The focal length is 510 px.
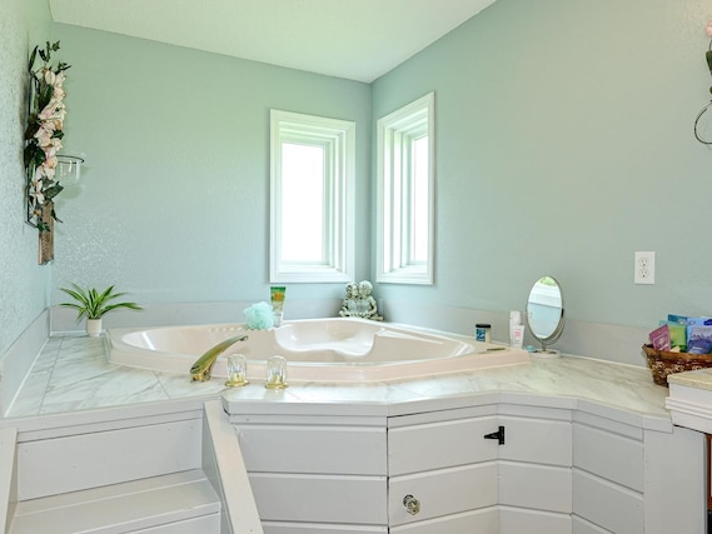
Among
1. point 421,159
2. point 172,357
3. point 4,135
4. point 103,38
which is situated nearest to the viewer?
point 4,135

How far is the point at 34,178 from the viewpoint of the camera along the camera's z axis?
5.54 ft

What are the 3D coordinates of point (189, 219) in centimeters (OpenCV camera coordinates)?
(-96, -27, 291)

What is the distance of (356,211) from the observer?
341 centimetres

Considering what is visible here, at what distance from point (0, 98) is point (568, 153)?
191 cm

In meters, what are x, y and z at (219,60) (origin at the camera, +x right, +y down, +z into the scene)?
(-0.81, -1.22, 2.99)

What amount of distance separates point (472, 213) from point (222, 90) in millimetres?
1643

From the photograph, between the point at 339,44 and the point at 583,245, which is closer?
the point at 583,245

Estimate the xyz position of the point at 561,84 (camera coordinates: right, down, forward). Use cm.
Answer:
(83, -74, 208)

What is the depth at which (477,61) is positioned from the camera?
8.27 ft

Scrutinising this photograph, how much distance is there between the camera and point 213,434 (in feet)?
4.12

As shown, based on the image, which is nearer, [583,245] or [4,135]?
[4,135]

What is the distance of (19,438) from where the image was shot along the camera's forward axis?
1178 mm

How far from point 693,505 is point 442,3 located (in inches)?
87.8

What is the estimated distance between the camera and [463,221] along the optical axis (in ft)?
8.53

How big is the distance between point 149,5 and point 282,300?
1640mm

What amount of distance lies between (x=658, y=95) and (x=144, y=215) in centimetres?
246

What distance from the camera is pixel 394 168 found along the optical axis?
326cm

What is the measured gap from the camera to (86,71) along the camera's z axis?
8.73 ft

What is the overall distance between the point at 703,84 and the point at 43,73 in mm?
2164

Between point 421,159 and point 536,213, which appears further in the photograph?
point 421,159

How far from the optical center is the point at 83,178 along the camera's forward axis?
2.66 meters

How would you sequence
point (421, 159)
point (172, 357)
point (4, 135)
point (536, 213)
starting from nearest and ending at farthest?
point (4, 135) < point (172, 357) < point (536, 213) < point (421, 159)
